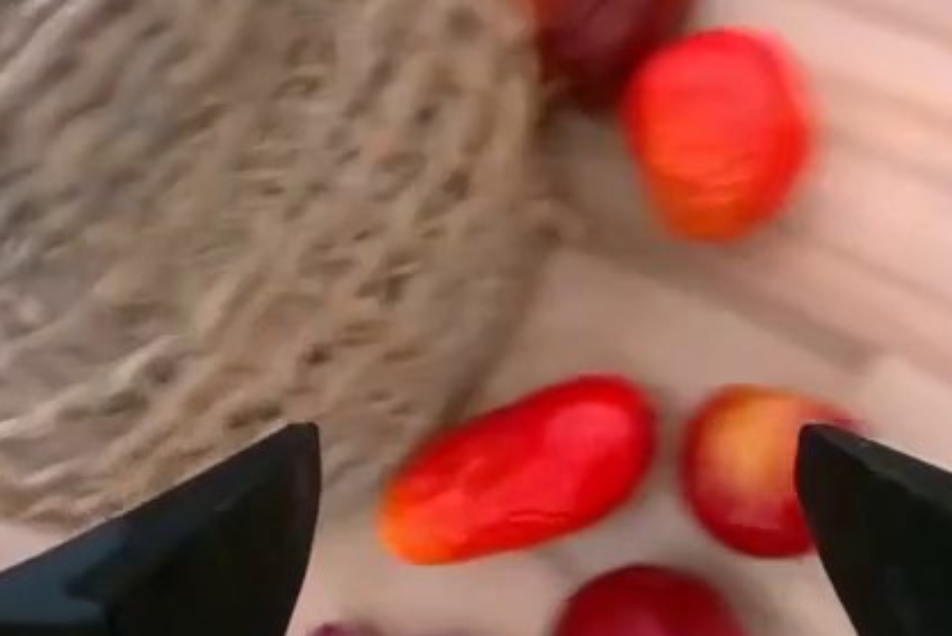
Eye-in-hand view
Input: Is pulling the red apple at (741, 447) to the right in the photo a way to move it away from the red pepper at (522, 475)?
Output: yes
Input: If the red apple were exchanged with the red pepper at (522, 475), would the red apple have to travel leftward in the camera's view?
Output: yes
